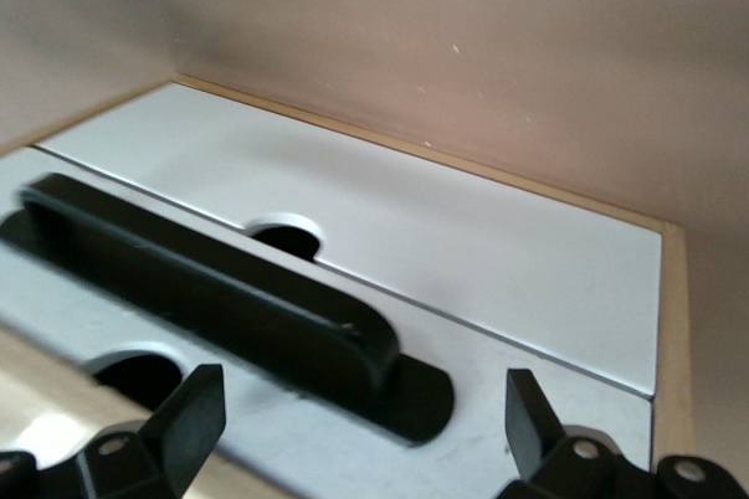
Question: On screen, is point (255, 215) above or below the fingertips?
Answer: above

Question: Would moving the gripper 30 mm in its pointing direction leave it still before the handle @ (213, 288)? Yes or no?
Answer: no

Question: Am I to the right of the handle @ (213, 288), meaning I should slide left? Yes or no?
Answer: yes

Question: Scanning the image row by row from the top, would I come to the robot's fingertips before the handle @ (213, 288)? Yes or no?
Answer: no

